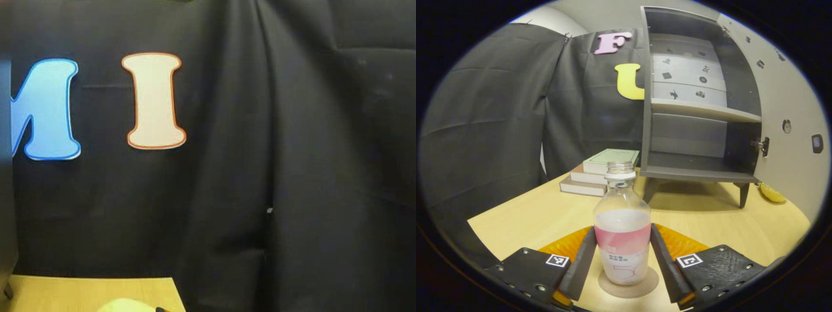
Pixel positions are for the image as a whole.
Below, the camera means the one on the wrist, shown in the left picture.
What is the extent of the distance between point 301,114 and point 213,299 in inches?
25.85

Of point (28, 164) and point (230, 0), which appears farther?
point (230, 0)

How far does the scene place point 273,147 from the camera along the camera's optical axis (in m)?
0.87

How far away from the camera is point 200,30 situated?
90.5 cm

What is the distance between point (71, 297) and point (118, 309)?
0.837 ft

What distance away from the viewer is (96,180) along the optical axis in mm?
765

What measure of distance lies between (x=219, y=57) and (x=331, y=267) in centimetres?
72.1

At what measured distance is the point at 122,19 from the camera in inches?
31.93

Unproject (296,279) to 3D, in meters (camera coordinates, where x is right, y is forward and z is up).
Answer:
(0.260, 0.738, -0.341)

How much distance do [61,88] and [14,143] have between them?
206 millimetres

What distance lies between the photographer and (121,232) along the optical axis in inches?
31.55

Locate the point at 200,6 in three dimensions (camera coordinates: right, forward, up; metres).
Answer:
(0.026, 0.918, 0.548)

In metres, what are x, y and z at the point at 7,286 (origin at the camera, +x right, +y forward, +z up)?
(-0.433, 0.531, -0.344)

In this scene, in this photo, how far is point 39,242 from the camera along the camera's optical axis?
701mm

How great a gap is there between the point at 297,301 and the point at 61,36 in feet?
3.35

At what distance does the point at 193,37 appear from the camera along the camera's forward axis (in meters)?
0.90

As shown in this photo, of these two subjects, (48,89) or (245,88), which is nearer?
(48,89)

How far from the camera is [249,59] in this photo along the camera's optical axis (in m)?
0.91

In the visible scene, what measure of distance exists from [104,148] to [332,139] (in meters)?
0.59

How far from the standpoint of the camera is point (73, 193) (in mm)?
739

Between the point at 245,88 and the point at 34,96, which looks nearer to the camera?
the point at 34,96
